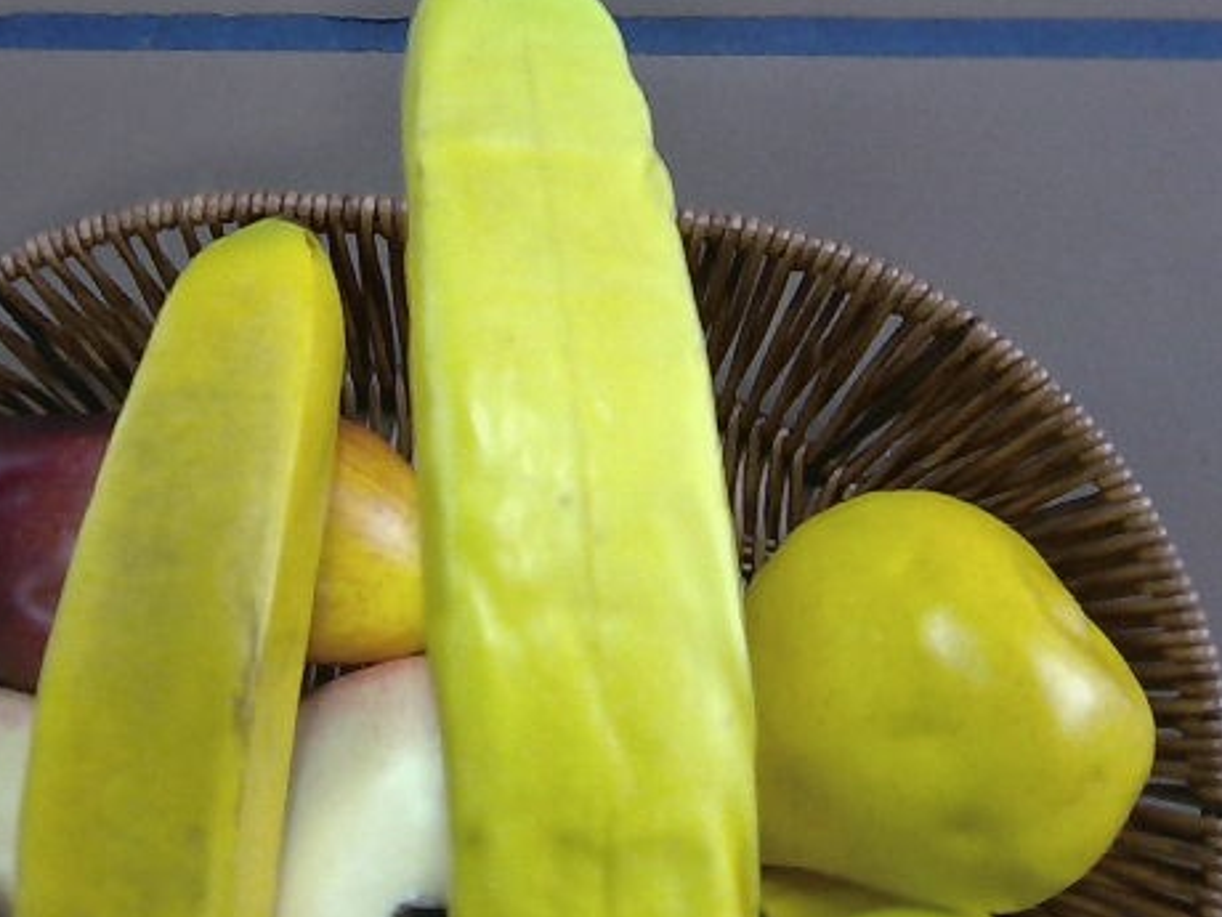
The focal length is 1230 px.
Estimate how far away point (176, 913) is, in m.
0.18
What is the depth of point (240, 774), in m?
0.19
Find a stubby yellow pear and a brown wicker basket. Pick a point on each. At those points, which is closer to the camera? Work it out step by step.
Stubby yellow pear: at (955, 732), depth ≈ 20.9 cm
Brown wicker basket: at (859, 381), depth ≈ 27.1 cm
Comparison: 20.9 < 27.1
Closer to the camera: stubby yellow pear
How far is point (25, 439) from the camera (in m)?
0.25
